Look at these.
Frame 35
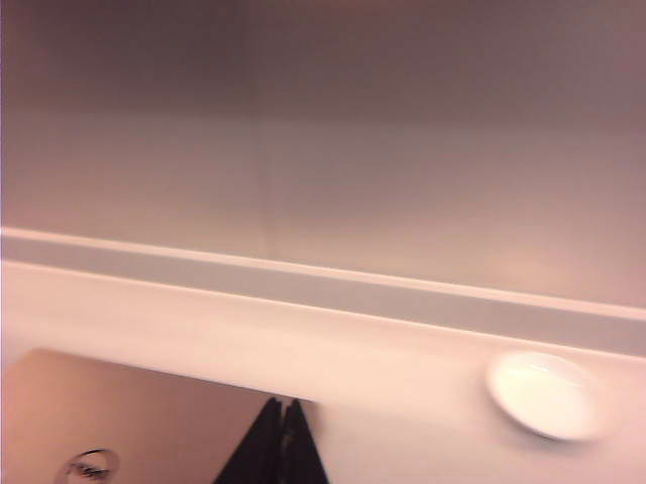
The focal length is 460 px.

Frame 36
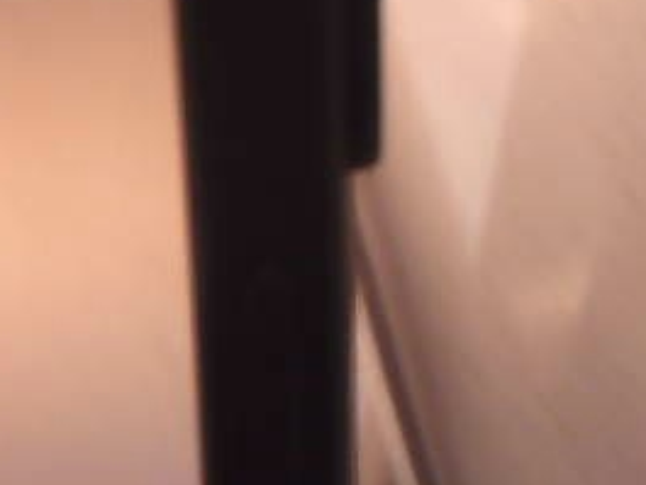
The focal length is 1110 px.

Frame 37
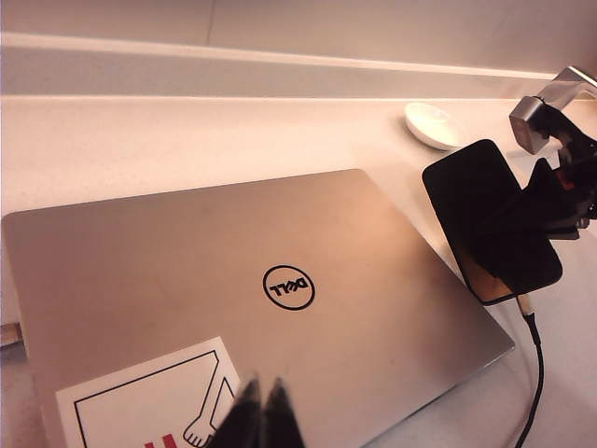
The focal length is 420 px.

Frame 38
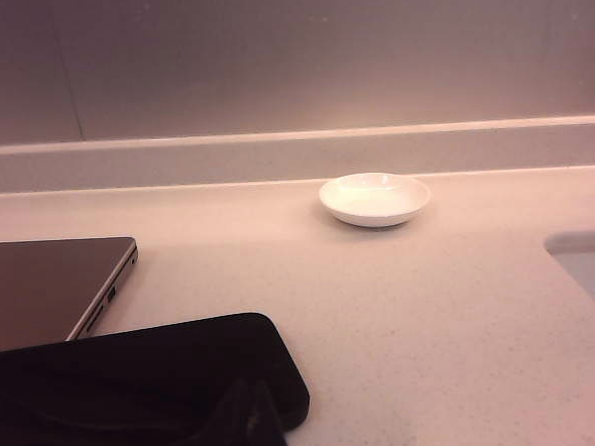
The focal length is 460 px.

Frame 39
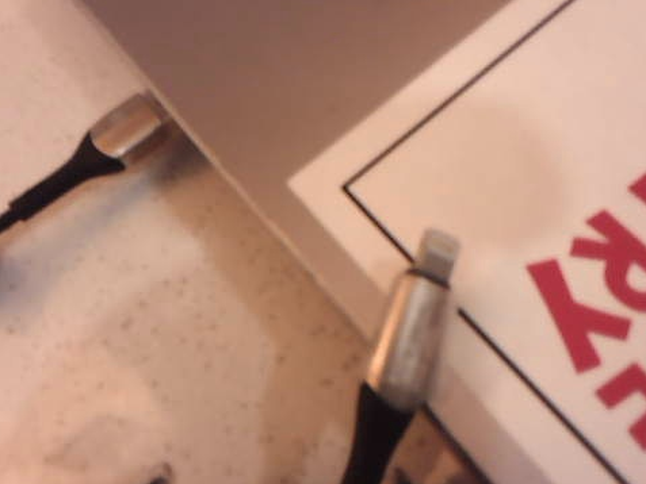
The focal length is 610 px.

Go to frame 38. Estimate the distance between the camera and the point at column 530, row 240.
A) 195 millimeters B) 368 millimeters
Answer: B)
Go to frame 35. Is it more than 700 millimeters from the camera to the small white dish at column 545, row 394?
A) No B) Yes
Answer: A)
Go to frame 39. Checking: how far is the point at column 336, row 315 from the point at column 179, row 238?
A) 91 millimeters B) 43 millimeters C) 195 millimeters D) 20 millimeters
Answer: B)
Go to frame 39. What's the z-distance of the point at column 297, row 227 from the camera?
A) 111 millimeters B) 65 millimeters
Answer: A)
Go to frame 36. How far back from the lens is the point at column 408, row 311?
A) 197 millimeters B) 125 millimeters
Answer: A)
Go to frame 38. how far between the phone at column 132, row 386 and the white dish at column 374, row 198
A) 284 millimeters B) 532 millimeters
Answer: A)
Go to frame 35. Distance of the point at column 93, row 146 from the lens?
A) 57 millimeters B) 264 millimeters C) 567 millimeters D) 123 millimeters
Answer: C)
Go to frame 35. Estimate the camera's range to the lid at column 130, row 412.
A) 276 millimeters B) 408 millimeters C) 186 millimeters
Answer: B)
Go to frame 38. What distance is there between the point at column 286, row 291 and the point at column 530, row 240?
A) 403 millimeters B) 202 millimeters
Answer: B)
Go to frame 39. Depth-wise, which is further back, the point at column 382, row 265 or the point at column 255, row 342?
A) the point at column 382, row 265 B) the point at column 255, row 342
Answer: B)
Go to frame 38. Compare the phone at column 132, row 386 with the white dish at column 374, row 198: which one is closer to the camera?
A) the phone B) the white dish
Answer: A)
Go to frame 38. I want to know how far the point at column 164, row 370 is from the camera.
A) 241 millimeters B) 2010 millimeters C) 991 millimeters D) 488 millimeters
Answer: A)
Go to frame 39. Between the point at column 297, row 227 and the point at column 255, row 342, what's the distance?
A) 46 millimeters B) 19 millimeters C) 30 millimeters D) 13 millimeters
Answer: C)
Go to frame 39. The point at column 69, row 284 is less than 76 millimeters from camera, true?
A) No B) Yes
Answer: A)
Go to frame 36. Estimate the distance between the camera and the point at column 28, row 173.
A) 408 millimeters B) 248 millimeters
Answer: B)
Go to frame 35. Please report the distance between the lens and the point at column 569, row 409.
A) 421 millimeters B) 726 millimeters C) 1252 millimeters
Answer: A)
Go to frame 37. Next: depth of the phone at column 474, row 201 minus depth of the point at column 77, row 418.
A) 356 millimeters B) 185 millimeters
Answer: B)
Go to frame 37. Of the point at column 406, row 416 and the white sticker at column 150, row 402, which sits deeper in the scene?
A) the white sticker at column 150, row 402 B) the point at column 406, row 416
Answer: B)
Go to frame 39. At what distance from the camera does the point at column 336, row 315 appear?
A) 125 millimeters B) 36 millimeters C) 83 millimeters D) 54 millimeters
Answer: A)
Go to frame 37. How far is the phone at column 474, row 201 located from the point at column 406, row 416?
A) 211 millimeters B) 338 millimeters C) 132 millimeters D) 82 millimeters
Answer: A)
